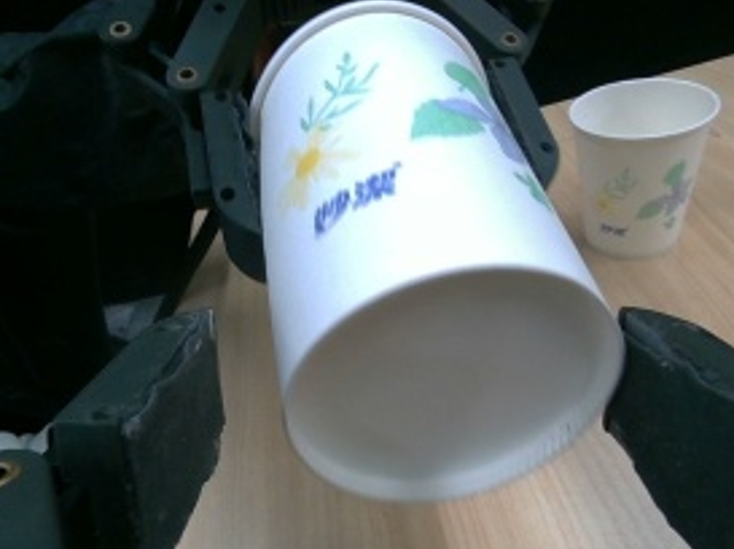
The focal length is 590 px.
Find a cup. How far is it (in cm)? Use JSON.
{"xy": [404, 222], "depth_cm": 8.6}
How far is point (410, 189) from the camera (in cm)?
8.8
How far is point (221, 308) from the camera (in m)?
0.393
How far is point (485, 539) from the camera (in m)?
0.231
